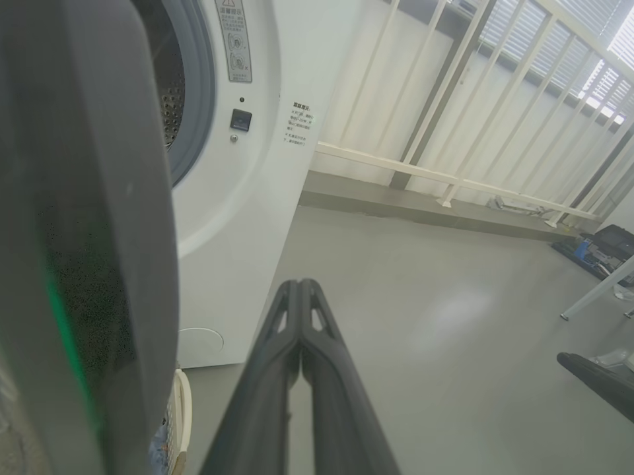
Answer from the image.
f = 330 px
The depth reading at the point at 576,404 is eighty-six centimetres.
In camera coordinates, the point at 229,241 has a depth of forty-three centimetres.
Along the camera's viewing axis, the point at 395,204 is one hundred fifty-three centimetres out.
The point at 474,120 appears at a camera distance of one hundred forty-nine centimetres.
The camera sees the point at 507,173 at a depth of one hundred seventy-seven centimetres.
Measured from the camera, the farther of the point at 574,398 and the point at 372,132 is the point at 372,132.
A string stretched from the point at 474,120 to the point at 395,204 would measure fifty-two centimetres.
